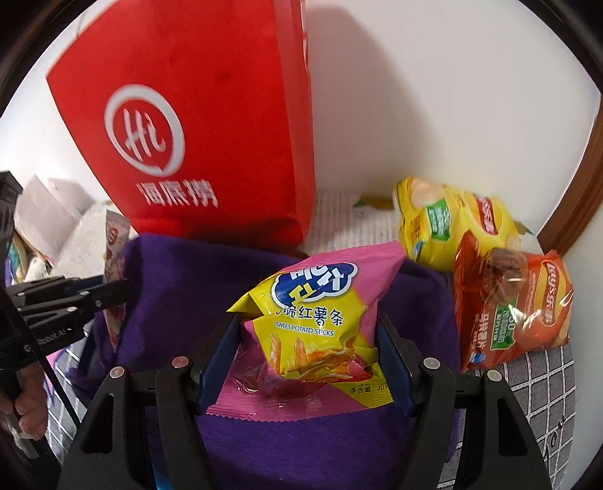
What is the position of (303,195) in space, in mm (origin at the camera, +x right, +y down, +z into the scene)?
(-2, -54, 200)

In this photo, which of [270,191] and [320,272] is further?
[270,191]

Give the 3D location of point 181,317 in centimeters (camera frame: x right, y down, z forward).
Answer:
(-12.0, 5.8, 19.6)

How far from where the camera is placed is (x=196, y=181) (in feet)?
0.53

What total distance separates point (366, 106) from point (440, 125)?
0.299 feet

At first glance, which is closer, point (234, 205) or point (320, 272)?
point (320, 272)

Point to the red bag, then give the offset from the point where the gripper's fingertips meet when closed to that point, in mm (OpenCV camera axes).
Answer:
[211,112], offset (-58, -124, -17)

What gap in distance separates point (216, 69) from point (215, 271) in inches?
6.68

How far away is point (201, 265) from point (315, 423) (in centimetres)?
17.3

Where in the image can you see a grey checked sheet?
[539, 384]

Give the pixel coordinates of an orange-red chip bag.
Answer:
[516, 305]

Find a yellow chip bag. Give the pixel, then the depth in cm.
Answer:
[448, 222], 19.1 cm

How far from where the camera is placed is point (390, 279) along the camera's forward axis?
4.44 inches

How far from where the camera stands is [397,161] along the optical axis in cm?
25.6

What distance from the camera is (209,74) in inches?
3.58

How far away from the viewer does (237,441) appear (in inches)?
5.24

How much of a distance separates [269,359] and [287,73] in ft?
0.49

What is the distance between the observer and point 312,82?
0.627 feet

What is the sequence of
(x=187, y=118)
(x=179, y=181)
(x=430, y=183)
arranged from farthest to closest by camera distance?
1. (x=430, y=183)
2. (x=179, y=181)
3. (x=187, y=118)

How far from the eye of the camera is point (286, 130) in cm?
12.6

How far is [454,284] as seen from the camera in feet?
0.57
